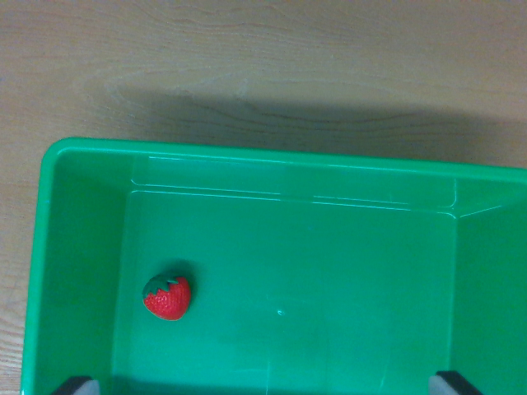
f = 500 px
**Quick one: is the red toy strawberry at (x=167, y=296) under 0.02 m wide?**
no

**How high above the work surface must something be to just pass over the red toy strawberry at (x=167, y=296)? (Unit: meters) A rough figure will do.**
0.05

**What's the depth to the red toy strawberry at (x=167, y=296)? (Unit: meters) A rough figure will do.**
0.48

